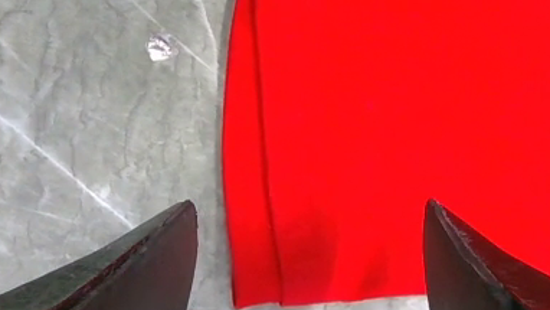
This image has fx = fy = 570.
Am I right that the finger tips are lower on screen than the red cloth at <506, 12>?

Yes.

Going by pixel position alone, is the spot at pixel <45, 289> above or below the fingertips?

Below.

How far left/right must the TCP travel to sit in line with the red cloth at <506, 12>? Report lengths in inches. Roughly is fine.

Right by 3 inches.

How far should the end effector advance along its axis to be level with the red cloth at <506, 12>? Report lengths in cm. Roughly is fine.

8 centimetres.

